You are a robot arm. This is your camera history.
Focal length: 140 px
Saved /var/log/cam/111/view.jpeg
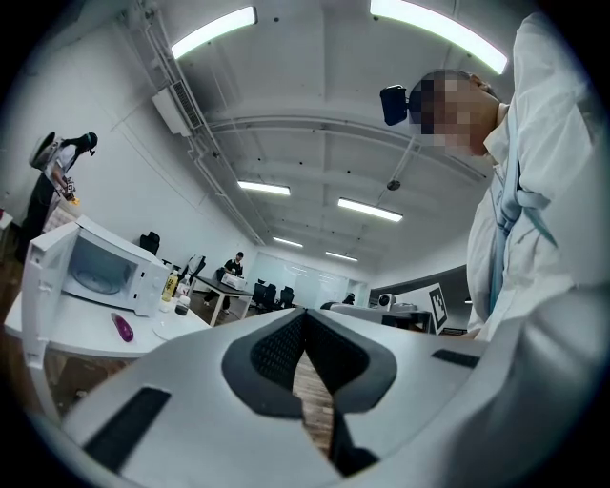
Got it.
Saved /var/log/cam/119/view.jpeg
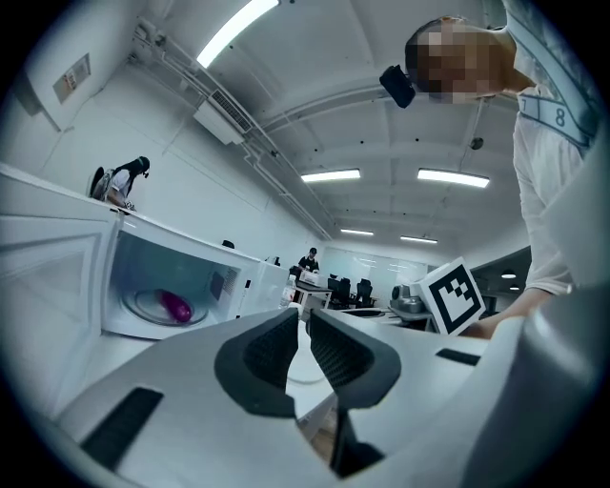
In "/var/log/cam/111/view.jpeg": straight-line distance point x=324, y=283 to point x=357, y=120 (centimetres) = 531
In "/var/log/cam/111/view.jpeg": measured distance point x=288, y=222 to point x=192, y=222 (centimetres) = 361
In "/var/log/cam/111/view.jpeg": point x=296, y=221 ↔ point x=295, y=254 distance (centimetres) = 144
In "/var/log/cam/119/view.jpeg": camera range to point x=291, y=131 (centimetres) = 258
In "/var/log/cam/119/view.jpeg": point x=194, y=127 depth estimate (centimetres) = 181
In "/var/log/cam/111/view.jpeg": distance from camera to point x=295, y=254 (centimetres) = 609
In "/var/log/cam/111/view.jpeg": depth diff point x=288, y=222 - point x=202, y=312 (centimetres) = 341
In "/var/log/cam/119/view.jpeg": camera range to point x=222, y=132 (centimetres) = 199
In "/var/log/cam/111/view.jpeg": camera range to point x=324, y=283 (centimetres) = 568
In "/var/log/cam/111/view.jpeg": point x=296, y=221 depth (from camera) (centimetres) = 565
